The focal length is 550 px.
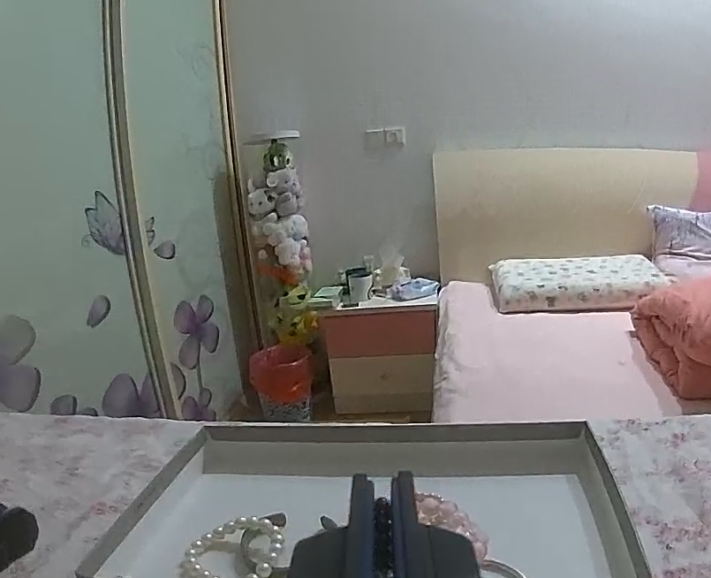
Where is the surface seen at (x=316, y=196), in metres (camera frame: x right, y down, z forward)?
(-0.172, -0.409, 2.377)

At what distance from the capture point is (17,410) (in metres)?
1.074

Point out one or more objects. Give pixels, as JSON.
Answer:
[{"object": "pearl bracelet", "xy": [230, 559]}]

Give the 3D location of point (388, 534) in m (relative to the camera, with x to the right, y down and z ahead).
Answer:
(0.006, 0.047, 0.098)

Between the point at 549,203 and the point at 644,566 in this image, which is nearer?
the point at 644,566

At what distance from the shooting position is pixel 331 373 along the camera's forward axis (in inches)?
85.39

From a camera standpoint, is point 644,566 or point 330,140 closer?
point 644,566

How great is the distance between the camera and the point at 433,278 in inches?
92.36

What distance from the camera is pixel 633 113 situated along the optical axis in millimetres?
2050

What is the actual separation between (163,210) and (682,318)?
1.615 meters

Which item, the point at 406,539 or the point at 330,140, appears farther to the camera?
the point at 330,140

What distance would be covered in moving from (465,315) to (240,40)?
160.4 cm

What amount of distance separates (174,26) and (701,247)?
226.3 cm

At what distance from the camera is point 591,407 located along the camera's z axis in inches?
43.76

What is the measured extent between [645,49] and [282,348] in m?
2.063

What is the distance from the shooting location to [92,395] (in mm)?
1370

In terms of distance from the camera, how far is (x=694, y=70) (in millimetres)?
1948

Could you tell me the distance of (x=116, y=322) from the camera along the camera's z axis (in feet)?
4.994
